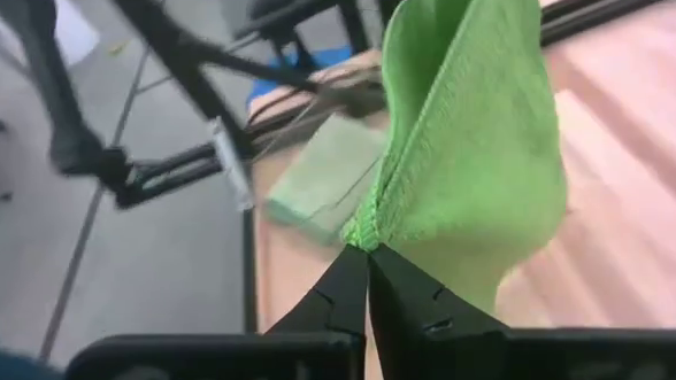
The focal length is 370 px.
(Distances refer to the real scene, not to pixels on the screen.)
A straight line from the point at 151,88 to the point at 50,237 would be 4.2 ft long.
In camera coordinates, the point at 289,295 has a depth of 1.6 ft.
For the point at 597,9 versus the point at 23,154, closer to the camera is the point at 597,9.
